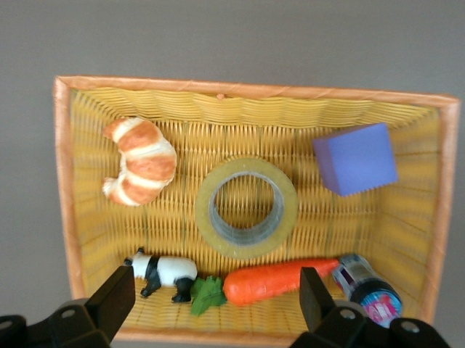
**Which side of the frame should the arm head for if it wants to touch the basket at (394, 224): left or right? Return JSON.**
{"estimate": "right"}

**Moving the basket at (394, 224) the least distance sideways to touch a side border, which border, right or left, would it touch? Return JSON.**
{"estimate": "right"}

